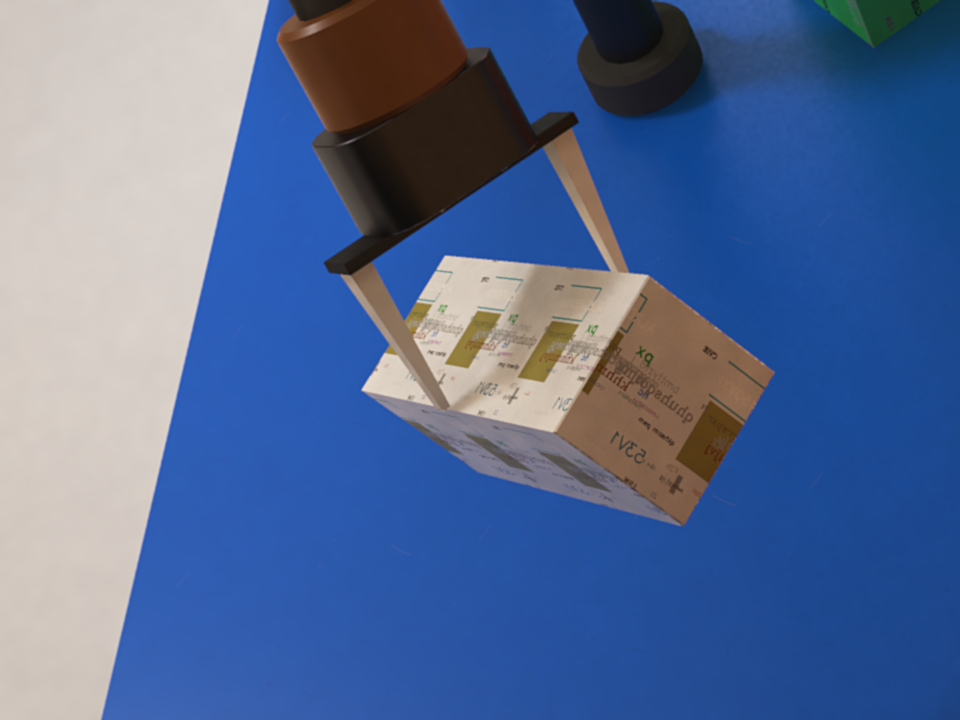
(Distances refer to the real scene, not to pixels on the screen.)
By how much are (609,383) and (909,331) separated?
454 millimetres

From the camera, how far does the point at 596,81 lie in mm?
1712

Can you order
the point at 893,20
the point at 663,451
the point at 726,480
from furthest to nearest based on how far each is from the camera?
the point at 893,20
the point at 726,480
the point at 663,451

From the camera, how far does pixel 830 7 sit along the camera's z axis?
1.707 metres

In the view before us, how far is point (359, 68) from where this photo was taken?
112.9cm

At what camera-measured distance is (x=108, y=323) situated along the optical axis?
121.36 inches

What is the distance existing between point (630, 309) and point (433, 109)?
0.406ft

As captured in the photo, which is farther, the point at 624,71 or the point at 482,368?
the point at 624,71

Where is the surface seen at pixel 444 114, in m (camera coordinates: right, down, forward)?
(-0.015, -0.105, 1.146)

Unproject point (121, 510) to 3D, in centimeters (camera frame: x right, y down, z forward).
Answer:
(-38.3, 16.1, 287.3)

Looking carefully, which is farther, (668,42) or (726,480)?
(668,42)

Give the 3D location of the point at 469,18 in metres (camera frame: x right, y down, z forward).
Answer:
(-0.007, -0.236, 1.857)

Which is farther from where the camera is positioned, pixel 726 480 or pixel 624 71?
pixel 624 71

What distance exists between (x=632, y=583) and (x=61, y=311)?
1756 mm

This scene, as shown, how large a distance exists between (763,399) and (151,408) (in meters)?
1.525

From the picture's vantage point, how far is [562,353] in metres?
1.133

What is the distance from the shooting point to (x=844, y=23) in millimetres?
1702

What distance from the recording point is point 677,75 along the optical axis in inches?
67.15

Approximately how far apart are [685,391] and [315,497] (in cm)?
53.1

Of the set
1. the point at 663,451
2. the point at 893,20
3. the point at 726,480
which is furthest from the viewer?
the point at 893,20

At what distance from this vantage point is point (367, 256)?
115.5 centimetres

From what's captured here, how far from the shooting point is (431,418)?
124.1 cm

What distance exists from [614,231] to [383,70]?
21.69 inches
